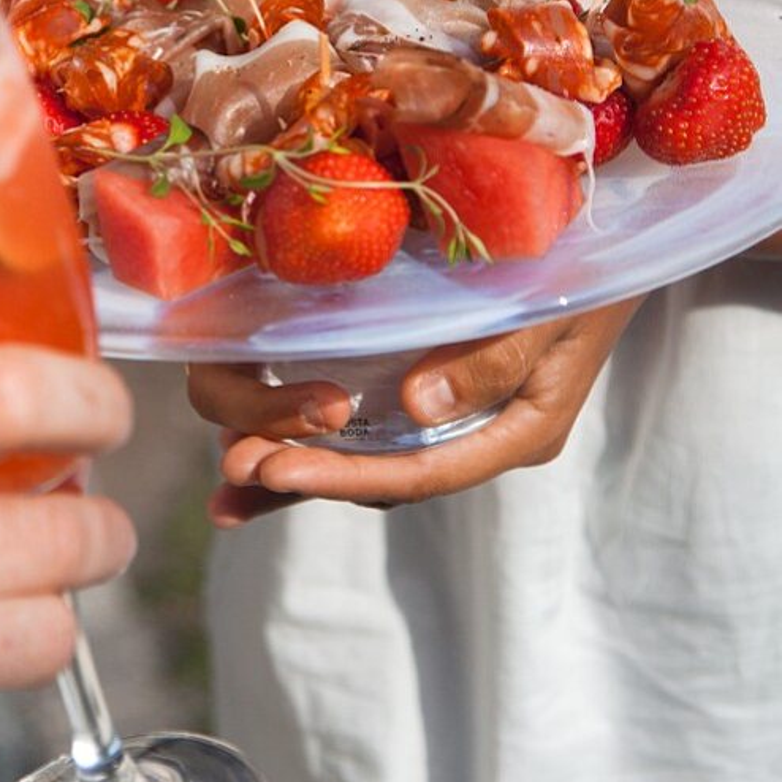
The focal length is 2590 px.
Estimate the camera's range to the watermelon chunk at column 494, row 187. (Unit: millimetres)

608 mm

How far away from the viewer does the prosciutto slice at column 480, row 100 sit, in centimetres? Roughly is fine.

61 cm

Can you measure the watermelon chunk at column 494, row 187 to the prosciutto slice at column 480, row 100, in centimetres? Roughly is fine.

2 cm

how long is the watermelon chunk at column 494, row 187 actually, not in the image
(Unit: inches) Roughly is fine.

2 in

